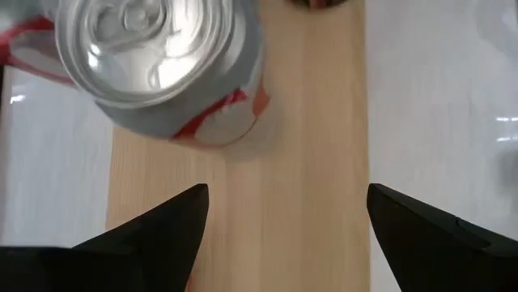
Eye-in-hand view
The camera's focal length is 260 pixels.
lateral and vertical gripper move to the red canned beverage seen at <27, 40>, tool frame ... left by 98 millimetres and up by 60 millimetres
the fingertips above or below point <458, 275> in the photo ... above
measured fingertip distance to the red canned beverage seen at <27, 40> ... 115 millimetres
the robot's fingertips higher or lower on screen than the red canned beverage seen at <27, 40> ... lower
